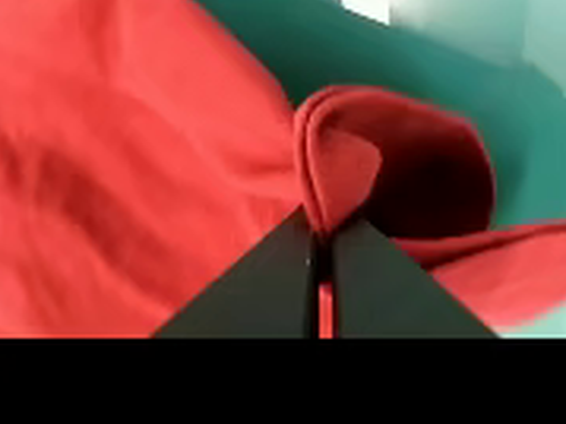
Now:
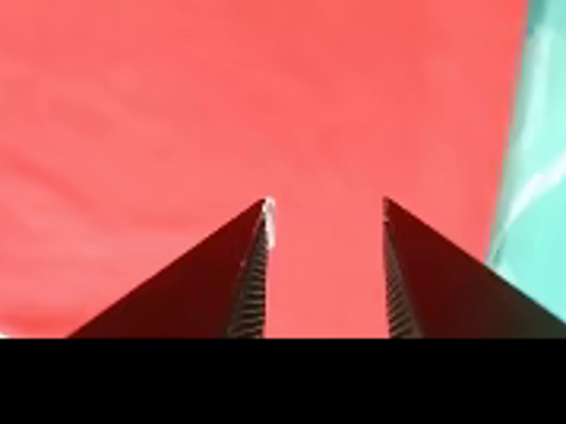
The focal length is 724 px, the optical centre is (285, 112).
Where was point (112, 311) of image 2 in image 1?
on the gripper
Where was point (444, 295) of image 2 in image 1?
on the gripper
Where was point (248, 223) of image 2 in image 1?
on the gripper
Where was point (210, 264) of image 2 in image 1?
on the gripper
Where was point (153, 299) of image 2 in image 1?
on the gripper
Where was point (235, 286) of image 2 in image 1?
on the gripper
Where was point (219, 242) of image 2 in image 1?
on the gripper
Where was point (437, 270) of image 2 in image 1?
on the gripper
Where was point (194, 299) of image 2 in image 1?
on the gripper
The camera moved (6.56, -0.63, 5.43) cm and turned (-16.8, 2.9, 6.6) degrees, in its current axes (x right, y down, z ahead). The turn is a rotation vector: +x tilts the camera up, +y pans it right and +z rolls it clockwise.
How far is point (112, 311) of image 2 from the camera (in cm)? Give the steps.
Match in image 1: it moves with the camera, so can't triangulate
Depth ≈ 11.3 cm
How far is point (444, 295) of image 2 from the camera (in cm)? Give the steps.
Match in image 1: it moves with the camera, so can't triangulate
Depth ≈ 11.6 cm
